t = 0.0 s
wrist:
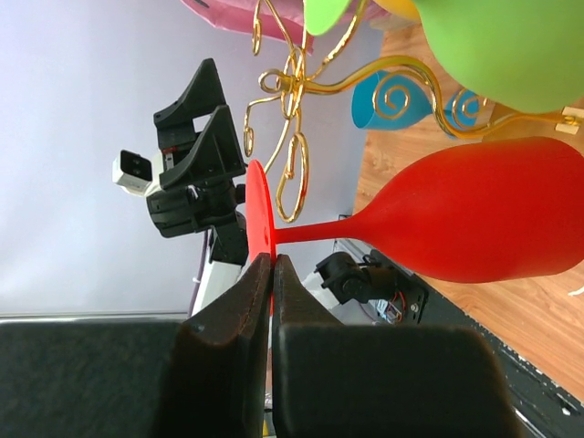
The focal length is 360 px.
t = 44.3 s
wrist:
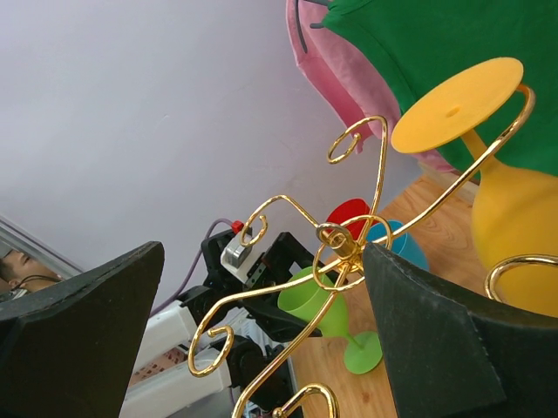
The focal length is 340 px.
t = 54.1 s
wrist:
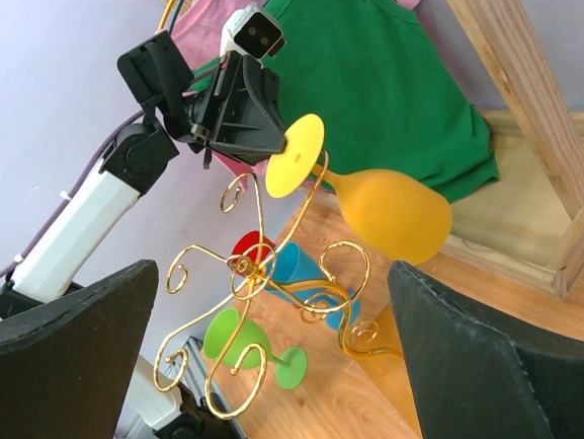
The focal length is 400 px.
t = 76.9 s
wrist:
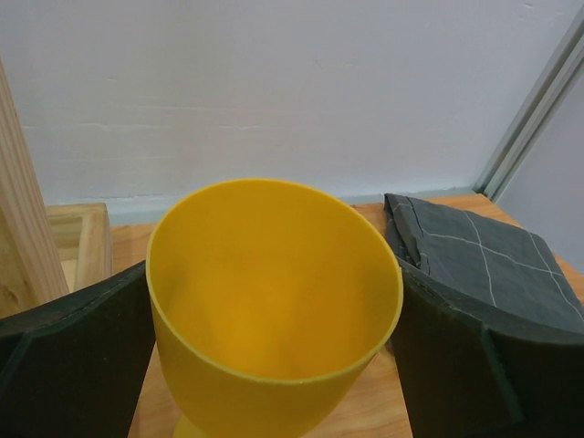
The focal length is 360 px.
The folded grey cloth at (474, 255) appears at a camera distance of thirty-five centimetres.
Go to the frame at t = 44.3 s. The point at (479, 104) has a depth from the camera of seventeen centimetres.
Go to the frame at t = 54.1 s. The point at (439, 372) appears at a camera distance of ten centimetres.
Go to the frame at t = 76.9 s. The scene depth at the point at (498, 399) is seven centimetres.
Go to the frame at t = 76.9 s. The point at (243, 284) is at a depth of sixteen centimetres.
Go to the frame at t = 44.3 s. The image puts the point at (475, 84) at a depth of nineteen centimetres.
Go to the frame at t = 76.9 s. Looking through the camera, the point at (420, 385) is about ten centimetres away.
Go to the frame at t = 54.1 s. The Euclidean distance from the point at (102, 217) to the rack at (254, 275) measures twenty-three centimetres.
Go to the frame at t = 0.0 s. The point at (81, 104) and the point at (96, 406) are eighty-seven centimetres apart.
